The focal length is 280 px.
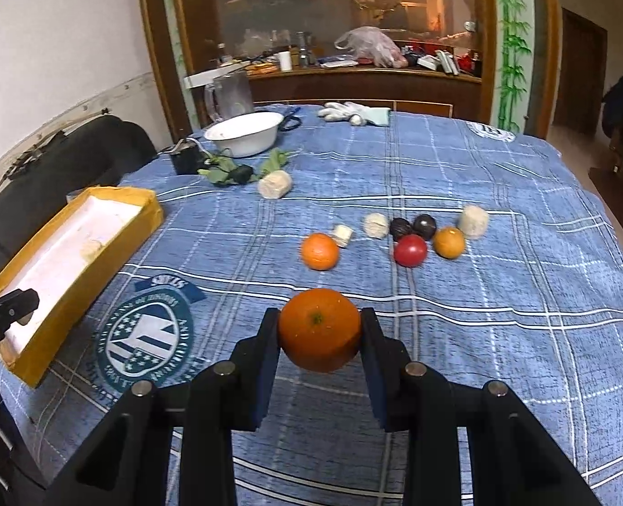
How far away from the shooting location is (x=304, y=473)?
0.135 meters

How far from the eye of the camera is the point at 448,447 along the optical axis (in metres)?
0.044

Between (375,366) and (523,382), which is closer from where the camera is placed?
(375,366)

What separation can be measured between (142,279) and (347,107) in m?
0.557

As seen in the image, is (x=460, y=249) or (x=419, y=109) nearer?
(x=460, y=249)

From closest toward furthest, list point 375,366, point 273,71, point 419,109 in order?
1. point 375,366
2. point 419,109
3. point 273,71

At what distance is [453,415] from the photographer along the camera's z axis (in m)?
0.052

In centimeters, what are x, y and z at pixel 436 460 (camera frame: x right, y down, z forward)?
(2.5, 4.2, 4.1)

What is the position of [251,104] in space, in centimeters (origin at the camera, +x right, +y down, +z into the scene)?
(-13.5, -32.7, 54.5)

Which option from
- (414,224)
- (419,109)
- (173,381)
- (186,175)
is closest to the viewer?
(173,381)

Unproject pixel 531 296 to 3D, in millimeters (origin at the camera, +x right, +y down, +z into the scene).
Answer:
(207, 42, 202)

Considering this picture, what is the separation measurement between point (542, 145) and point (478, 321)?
54.8cm

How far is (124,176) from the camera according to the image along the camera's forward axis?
3.066 feet

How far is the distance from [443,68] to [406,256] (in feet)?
2.807

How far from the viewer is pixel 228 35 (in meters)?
1.005

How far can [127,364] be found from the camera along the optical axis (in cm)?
19.8

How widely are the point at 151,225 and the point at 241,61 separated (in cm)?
103.3

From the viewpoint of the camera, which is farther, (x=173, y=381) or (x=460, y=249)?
(x=460, y=249)

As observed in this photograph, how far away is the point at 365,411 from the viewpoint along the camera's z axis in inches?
6.41

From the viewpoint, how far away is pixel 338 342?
9.4cm

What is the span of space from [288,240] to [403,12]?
39.95 inches

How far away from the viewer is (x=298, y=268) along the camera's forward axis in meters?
0.268
